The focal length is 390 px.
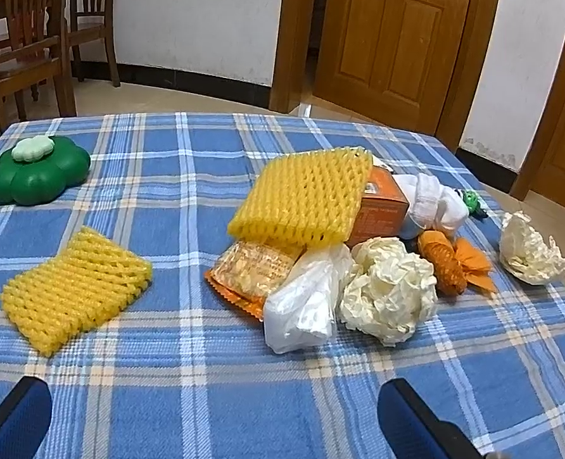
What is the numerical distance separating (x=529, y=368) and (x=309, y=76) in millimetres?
2341

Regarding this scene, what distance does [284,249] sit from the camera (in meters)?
0.234

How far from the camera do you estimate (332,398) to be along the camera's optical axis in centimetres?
18.5

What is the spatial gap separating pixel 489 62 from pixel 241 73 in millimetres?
1268

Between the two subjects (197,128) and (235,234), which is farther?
(197,128)

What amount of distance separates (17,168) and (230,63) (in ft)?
6.208

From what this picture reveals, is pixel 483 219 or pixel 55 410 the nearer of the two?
pixel 55 410

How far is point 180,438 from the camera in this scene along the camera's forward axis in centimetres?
15.4

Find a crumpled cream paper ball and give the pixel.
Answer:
[391,290]

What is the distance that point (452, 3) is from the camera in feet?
5.152

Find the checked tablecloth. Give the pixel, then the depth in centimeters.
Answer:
(197,458), 14.8 centimeters

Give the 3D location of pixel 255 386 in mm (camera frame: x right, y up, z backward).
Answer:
(-12, -78, -184)

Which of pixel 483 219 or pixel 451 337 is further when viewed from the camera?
pixel 483 219

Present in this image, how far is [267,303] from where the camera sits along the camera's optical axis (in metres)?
0.190

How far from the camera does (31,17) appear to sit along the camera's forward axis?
3.366 feet

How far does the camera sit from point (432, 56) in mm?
1792

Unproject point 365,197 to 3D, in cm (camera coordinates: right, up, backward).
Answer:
(5.4, 2.1, -25.0)

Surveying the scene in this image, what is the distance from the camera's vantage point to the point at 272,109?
202.5 cm

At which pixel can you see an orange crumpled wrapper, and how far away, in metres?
(454, 264), 0.249 metres

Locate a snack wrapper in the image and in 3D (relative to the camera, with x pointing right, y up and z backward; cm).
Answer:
[254,273], at (-1.6, -2.5, -22.5)

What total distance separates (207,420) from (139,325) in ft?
0.223

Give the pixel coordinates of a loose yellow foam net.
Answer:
[75, 293]

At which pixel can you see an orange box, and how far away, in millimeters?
(381, 211), 258 millimeters
